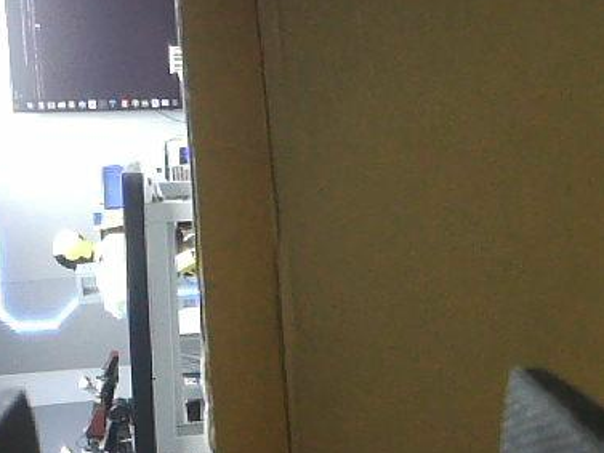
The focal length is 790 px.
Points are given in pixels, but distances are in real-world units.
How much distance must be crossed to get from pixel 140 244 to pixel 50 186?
3.684 m

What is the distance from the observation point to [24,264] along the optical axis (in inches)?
213.02

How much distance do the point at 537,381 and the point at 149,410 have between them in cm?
196.6

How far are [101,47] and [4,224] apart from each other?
138.7cm

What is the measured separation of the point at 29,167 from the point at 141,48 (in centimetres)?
110.7

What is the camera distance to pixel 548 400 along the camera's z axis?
0.106m

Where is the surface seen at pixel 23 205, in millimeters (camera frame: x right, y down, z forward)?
(-1904, -143, 5332)

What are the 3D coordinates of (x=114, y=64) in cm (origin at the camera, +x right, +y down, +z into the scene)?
(-124.2, -107.4, 520.0)

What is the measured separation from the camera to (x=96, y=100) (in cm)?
523.0

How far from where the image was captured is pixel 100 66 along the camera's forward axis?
204.32 inches

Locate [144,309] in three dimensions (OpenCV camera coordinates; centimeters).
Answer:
(-38.9, 20.7, 194.3)

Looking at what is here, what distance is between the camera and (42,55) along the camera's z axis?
5.123 meters

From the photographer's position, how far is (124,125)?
17.534ft

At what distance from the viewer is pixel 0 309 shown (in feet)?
17.836

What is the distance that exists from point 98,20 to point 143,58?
37.2 centimetres

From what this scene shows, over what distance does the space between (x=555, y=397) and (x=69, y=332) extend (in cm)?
572.3

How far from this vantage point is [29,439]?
11.2 centimetres

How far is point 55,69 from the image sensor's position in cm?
515.3
